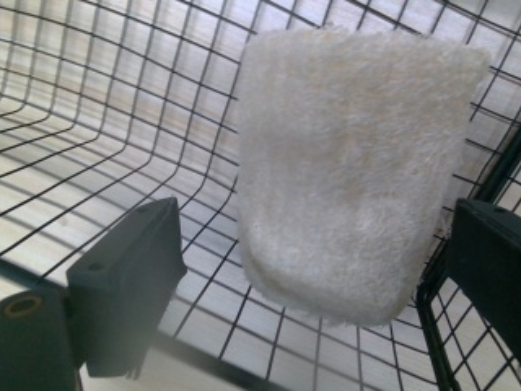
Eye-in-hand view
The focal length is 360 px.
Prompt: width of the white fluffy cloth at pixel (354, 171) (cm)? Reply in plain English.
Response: The width of the white fluffy cloth at pixel (354, 171) is 5.7 cm.

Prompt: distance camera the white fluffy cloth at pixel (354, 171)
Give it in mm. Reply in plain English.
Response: The white fluffy cloth at pixel (354, 171) appears at a camera distance of 83 mm.

